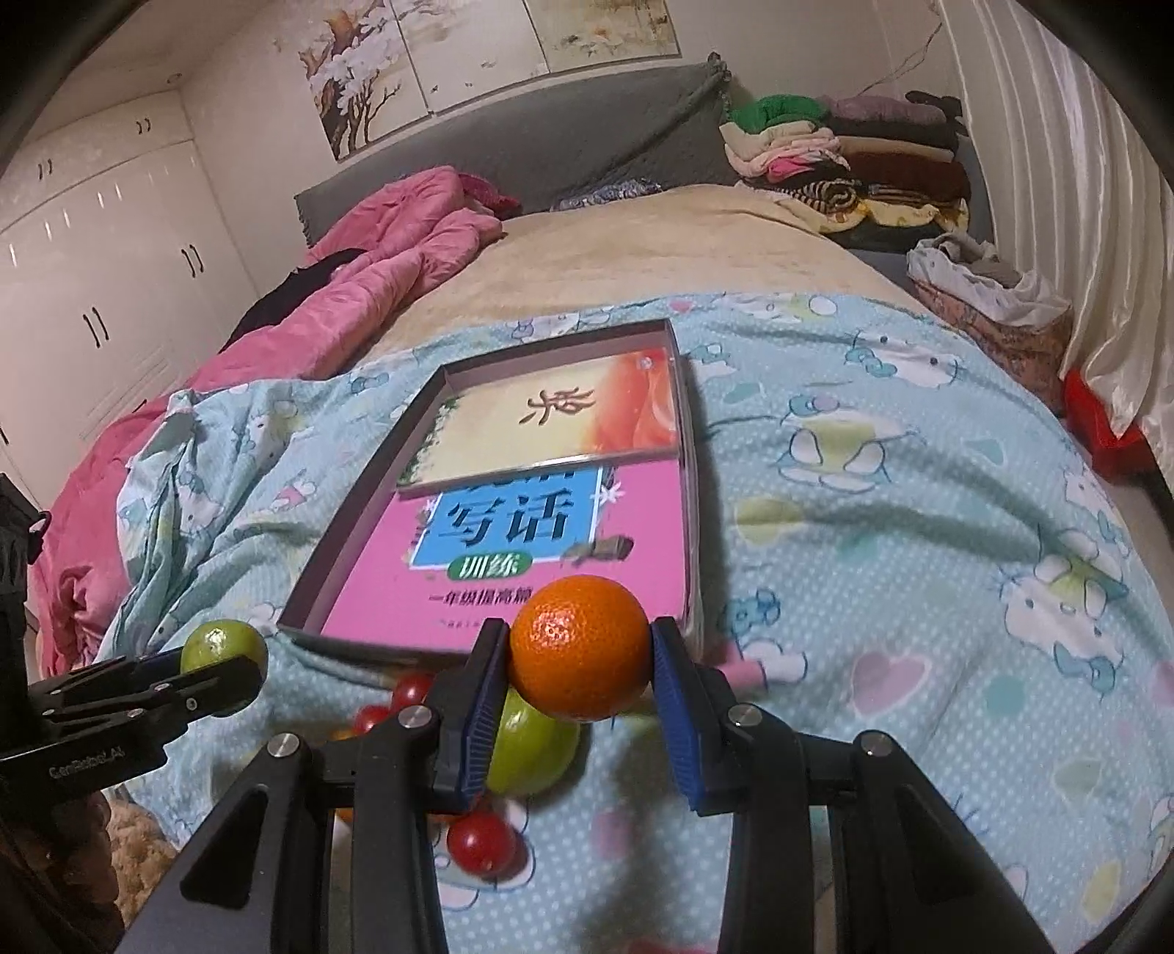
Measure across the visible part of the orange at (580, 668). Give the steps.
Actual span ≈ 3.7 cm
Edges: (580, 574), (580, 720)
Apparent span = 720 - 574 = 146 px
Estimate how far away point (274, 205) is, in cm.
163.7
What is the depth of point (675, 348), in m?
0.32
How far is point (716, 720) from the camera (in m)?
0.07
